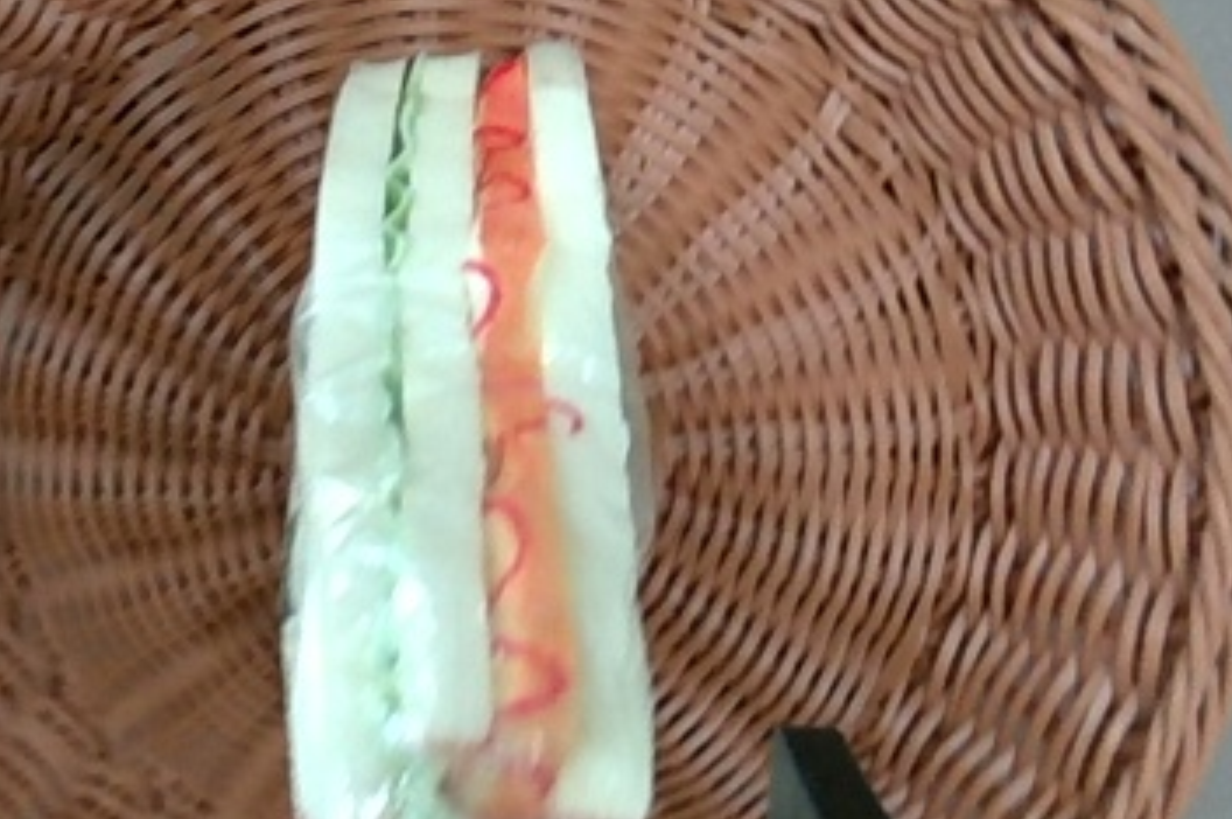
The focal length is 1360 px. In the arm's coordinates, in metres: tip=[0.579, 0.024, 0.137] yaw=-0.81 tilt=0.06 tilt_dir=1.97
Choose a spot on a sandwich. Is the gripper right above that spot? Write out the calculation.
Sandwich: pixel (467, 470)
Spot straight below the gripper: (393, 702)
Error right in the picture ~ 0.009 m
Error up in the picture ~ 0.024 m
Picture right, in the arm's axes = (cos(yaw), sin(yaw)) = (cos(-0.81), sin(-0.81)) = (0.689, -0.724)
Picture up, in the arm's axes = (-sin(yaw), cos(yaw)) = (0.724, 0.689)
Move = error right * picture right + error up * picture up = 0.009 * (0.689, -0.724) + 0.024 * (0.724, 0.689) = (0.024, 0.010) m
Target = tip + move = (0.579, 0.024) + (0.024, 0.010) = (0.603, 0.034) m
Distance to move = sqrt(0.024**2 + 0.010**2) = 0.026 m
Lined up (within 0.02 m)? 0.026 >= 0.02, so no
